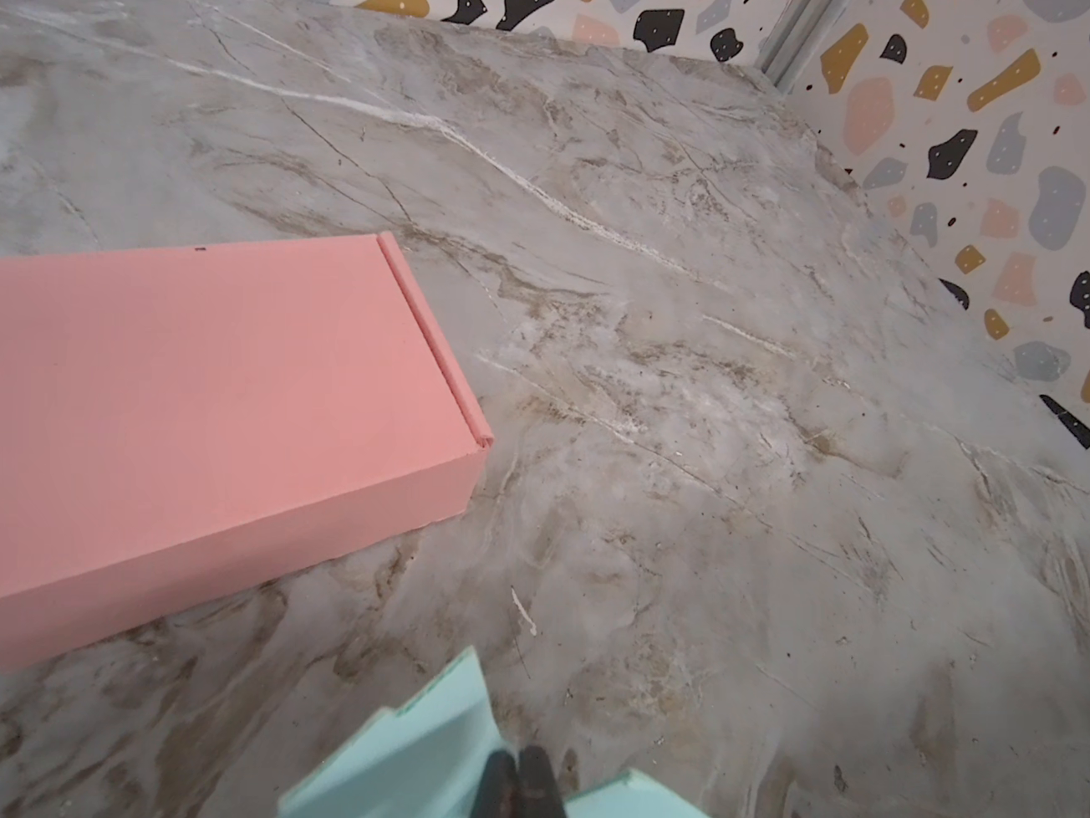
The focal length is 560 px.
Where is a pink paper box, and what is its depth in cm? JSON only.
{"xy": [166, 424], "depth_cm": 16.3}
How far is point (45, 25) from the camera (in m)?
0.279
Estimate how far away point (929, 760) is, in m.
0.248
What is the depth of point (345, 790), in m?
0.114
